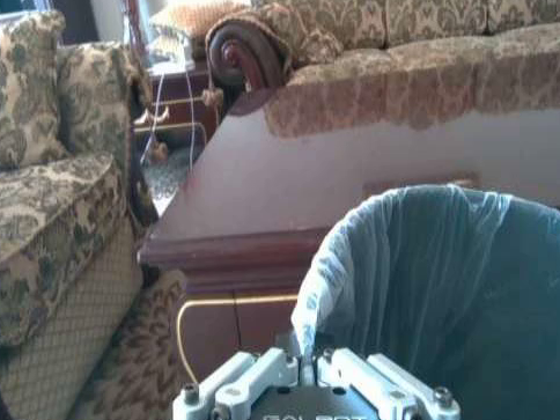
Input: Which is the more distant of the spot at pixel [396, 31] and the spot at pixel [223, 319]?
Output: spot at pixel [396, 31]
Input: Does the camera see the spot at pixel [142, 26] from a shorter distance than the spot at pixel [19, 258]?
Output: no
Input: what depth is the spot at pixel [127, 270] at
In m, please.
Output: 1.28
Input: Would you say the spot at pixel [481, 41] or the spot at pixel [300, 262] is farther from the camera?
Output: spot at pixel [481, 41]
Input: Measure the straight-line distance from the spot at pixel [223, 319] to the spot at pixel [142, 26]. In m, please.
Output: 2.38
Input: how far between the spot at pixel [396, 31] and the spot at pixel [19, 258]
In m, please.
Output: 1.95
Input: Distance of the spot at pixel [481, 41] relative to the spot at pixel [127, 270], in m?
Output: 1.67
